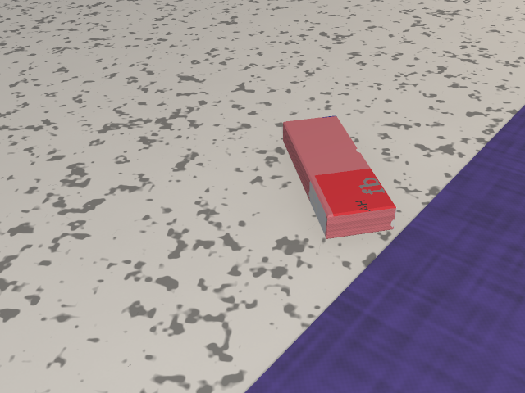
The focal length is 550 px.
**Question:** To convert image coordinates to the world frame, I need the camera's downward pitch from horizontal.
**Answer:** 35°.

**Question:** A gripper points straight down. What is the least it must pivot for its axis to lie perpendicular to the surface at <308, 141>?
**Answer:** 0°.

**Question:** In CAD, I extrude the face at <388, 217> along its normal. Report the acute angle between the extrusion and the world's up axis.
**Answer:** 90°.

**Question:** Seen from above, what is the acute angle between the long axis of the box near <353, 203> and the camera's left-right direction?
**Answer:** 80°.

